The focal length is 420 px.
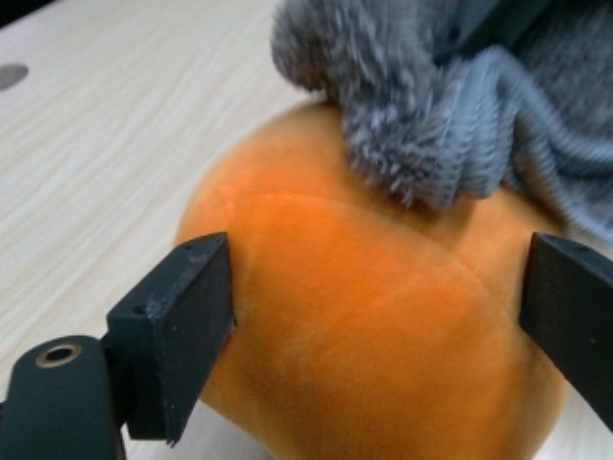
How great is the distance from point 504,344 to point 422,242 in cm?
2.8

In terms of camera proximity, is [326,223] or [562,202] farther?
[562,202]

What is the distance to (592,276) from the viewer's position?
0.226 ft

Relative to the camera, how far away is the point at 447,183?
0.090 m

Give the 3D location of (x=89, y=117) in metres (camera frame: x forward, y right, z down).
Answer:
(0.319, -0.160, -0.083)

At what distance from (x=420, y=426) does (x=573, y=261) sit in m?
0.045

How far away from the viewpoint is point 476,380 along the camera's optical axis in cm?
8.4

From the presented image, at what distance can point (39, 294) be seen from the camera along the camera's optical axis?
8.61 inches

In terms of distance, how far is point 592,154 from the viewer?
0.109 m

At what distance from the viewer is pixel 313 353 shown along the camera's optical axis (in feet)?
0.287

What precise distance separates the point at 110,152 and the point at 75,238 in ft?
0.245

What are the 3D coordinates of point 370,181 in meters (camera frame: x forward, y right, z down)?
(0.096, 0.015, -0.011)

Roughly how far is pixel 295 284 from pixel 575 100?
94 mm

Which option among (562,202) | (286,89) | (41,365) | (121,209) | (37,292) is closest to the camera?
(41,365)

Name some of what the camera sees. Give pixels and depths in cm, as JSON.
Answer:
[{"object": "orange plush ball", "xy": [366, 317], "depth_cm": 8.4}]

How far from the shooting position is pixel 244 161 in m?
0.098

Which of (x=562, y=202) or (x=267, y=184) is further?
(x=562, y=202)

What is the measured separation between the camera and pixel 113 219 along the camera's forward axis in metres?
0.247
